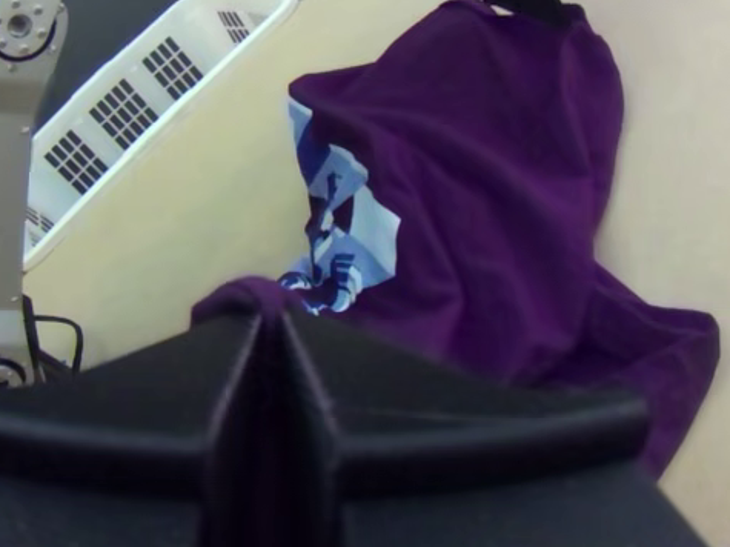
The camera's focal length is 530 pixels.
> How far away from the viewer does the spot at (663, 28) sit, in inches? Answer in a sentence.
Looking through the camera, the spot at (663, 28) is about 14.9 inches away.
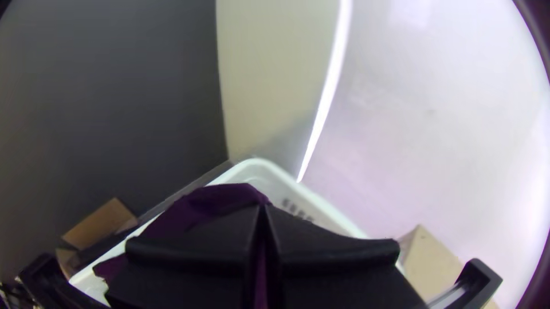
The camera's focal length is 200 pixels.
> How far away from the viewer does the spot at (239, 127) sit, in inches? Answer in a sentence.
Looking through the camera, the spot at (239, 127) is about 39.7 inches away.
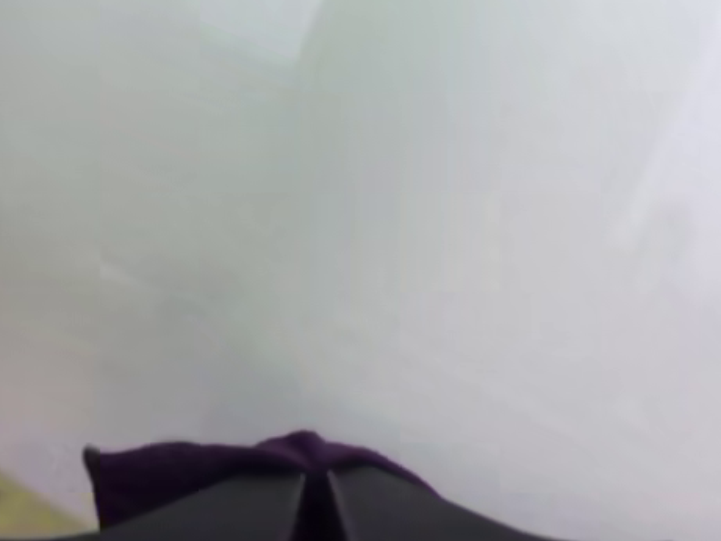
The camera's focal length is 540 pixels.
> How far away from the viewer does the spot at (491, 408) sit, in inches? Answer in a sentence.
Looking through the camera, the spot at (491, 408) is about 17.7 inches away.
